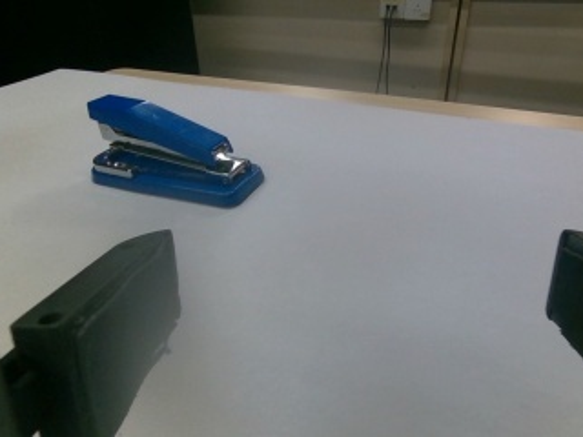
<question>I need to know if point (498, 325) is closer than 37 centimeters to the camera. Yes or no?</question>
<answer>Yes</answer>
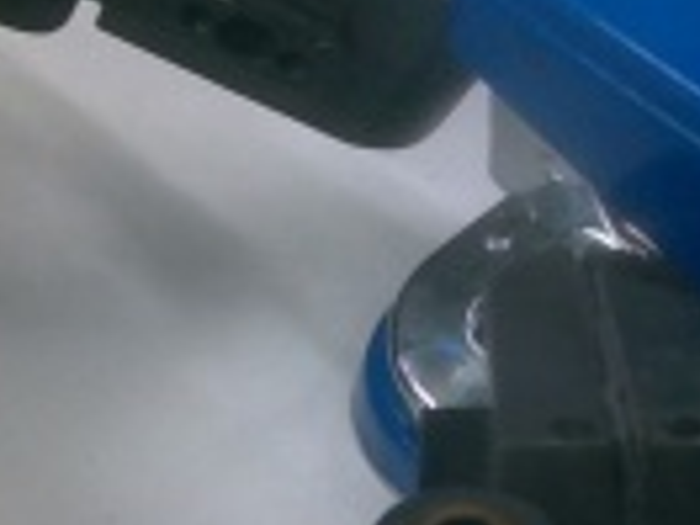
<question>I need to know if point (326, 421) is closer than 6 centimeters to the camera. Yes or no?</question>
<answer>No</answer>
